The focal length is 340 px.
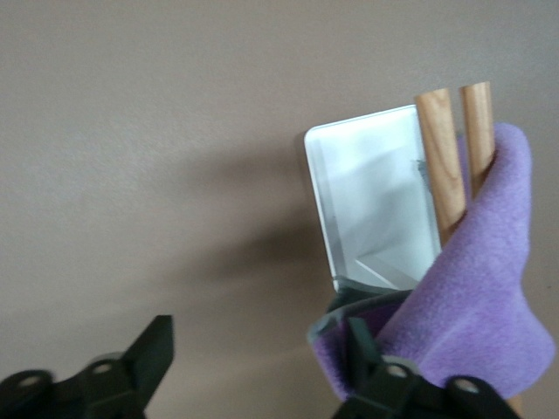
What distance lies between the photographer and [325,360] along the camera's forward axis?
14.8 centimetres

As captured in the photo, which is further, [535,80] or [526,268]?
[526,268]

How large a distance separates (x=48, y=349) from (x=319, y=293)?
228 millimetres

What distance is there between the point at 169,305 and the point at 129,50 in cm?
20.2

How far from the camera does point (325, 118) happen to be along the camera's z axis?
28.0 centimetres

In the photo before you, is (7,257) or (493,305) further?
(7,257)

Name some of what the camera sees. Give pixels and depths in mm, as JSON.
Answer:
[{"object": "towel", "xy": [489, 296], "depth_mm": 152}, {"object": "rods", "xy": [440, 157], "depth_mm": 161}]

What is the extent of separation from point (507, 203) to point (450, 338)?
0.070 m

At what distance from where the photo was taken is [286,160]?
0.281 m

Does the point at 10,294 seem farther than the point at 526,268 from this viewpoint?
No

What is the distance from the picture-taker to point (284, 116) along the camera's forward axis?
0.275 metres

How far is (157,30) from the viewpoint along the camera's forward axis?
0.252 meters

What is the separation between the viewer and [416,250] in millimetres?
305

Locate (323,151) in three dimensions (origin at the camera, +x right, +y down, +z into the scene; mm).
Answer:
(34, -51, 277)

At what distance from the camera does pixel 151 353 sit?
5.02 inches

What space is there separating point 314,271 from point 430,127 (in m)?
0.171

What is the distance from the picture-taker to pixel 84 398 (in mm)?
95

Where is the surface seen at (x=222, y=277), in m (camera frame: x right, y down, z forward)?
(-0.051, 0.054, 0.287)
